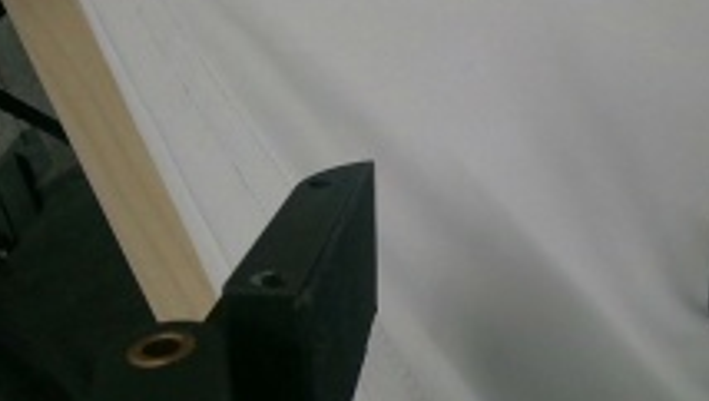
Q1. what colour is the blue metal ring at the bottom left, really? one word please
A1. gold

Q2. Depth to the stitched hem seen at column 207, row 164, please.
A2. About 17.6cm.

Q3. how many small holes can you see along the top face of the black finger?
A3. there are two small holes.

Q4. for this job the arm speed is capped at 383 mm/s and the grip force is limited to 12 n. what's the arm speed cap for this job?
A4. 383 mm/s

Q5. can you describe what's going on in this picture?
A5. a black gripper finger pokes up in front of a pale, softly wrinkled piece of fabric that fills most of the view. the cloth's edge runs diagonally along a light wood-coloured strip, and the area to the left of that is dark and blurry.

